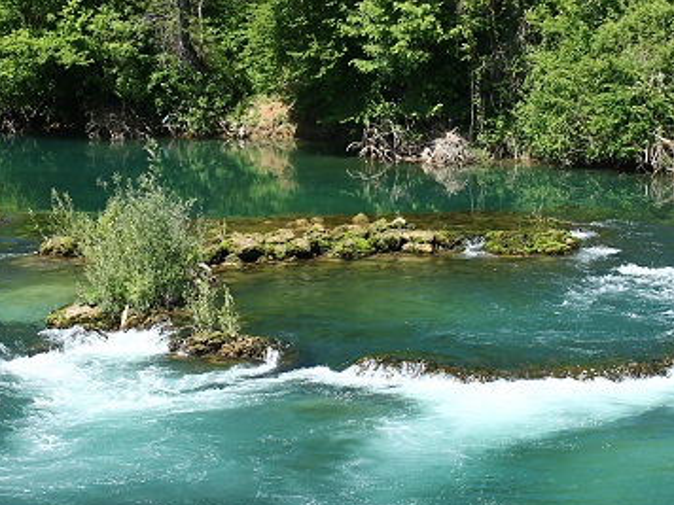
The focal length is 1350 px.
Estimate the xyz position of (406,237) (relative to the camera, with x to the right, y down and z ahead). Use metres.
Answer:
(1.44, -0.32, 28.09)

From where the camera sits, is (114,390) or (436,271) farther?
(436,271)

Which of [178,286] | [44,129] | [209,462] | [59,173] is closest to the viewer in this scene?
[209,462]

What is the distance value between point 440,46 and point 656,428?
2578 cm

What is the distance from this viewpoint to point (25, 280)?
25256 millimetres

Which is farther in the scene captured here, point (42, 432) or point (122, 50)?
point (122, 50)

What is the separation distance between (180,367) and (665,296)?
8.87 meters

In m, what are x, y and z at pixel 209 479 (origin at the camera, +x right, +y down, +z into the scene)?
(-1.51, 2.70, 16.16)

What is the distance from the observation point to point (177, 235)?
2269 cm

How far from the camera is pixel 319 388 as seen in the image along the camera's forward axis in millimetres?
19257

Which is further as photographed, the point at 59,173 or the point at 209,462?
the point at 59,173

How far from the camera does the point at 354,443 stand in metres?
17.2

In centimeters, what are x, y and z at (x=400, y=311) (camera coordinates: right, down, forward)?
(109, 100, 2309)

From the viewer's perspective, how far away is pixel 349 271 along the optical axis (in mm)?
26265

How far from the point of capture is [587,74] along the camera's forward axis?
37679mm

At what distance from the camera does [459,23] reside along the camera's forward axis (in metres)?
40.9

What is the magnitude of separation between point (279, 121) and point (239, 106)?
4.81 feet

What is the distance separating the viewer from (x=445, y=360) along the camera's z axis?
65.1ft

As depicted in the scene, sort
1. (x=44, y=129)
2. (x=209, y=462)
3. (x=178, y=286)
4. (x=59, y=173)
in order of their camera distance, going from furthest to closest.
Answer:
(x=44, y=129)
(x=59, y=173)
(x=178, y=286)
(x=209, y=462)

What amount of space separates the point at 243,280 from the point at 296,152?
59.6 ft

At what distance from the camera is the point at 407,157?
1625 inches

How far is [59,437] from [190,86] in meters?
30.1

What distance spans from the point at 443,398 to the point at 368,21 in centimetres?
2386
